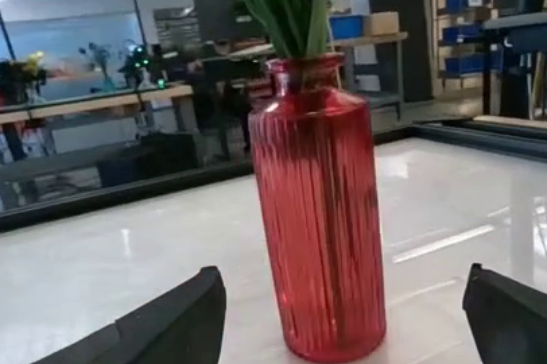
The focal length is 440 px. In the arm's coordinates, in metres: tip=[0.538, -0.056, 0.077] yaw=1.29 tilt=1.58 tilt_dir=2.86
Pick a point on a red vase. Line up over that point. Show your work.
Red vase: pixel (318, 220)
Where the gripper would land: below the image
Offset right in the image ≈ -0.008 m
Offset up in the image ≈ 0.070 m
Image right, in the arm's axes = (cos(yaw), sin(yaw)) = (cos(1.29), sin(1.29)) = (0.277, 0.961)
Image up, in the arm's axes = (-sin(yaw), cos(yaw)) = (-0.961, 0.277)
Move = offset right × image right + offset up × image up = -0.008 × (0.277, 0.961) + 0.070 × (-0.961, 0.277) = (-0.069, 0.012) m
Goal = tip + move = (0.538, -0.056) + (-0.069, 0.012) = (0.469, -0.044) m
Distance to move = √((-0.069)² + 0.012²) = 0.070 m
Already lined up (within 0.02 m)? 0.070 ≥ 0.02, so no
